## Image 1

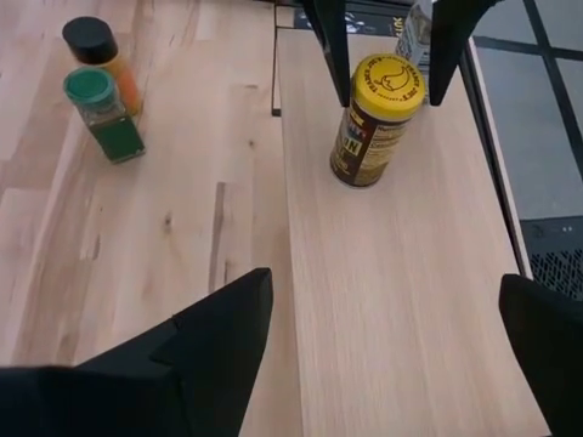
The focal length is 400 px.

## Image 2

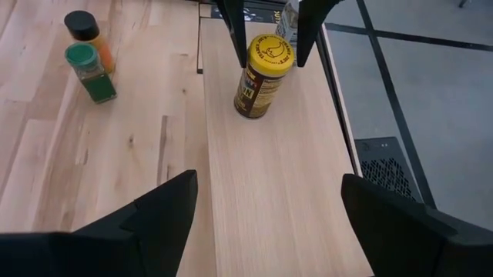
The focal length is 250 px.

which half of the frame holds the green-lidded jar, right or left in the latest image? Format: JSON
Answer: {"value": "left"}
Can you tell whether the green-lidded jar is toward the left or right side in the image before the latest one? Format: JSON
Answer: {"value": "left"}
